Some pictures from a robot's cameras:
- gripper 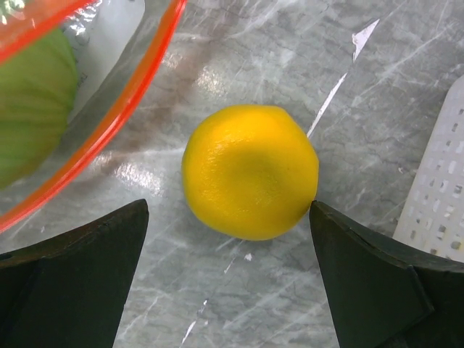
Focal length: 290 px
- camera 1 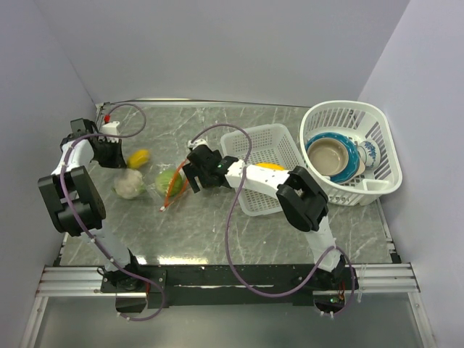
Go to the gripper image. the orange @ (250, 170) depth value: 0.148m
